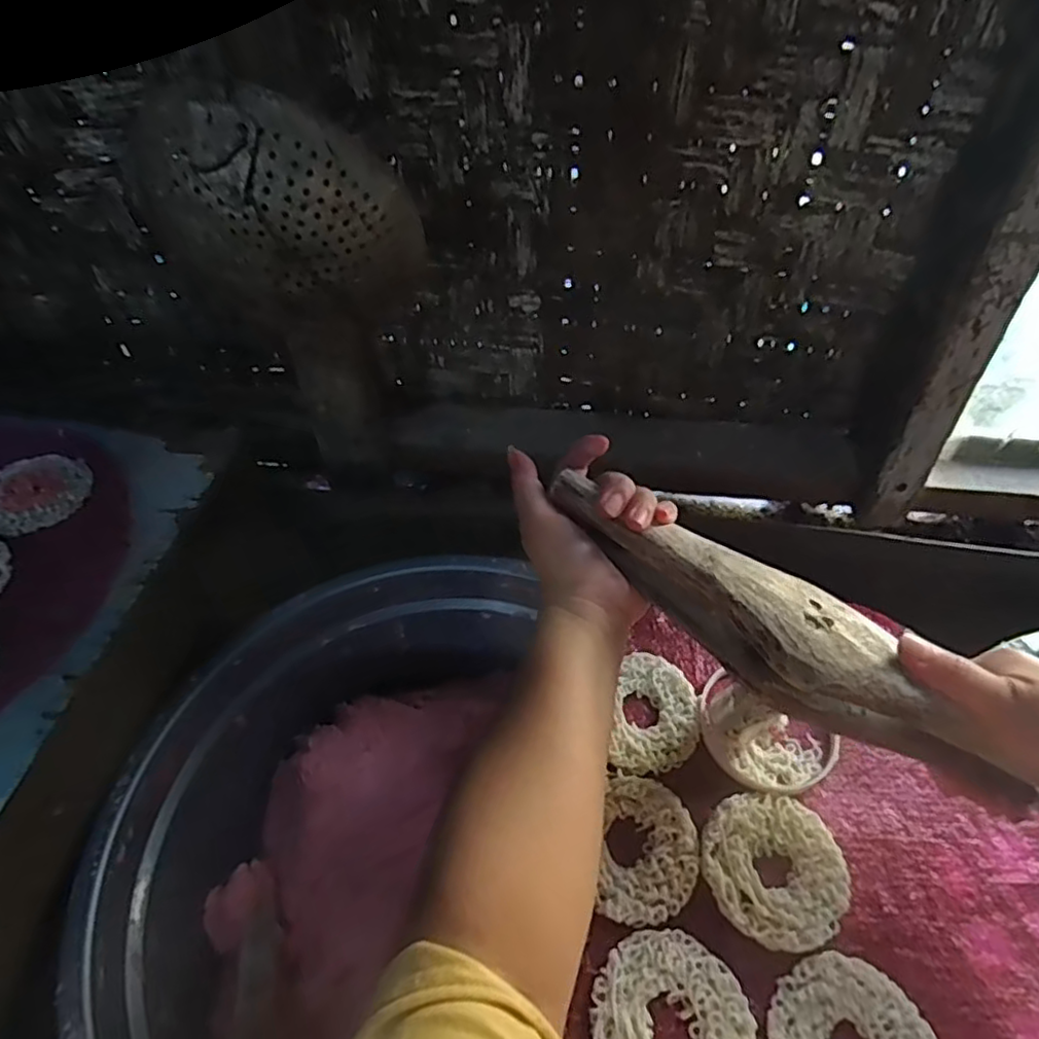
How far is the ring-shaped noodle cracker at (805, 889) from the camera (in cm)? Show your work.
Edge pixels: (769, 794), (770, 950)
True span ≈ 9.0 cm
Span in the image = sqrt((770 - 769)^2 + (950 - 794)^2) = 156 px
Focal length ≈ 660 px
Depth = focal length * true span / span in the image = 660 * 9.0 / 156 = 38.1 cm
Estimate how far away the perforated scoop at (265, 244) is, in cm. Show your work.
Edge pixels: (132, 126), (383, 450)
True span ≈ 30.2 cm
Span in the image = sqrt((383 - 132)^2 + (450 - 126)^2) = 410 px
Depth = focal length * true span / span in the image = 660 * 30.2 / 410 = 48.6 cm
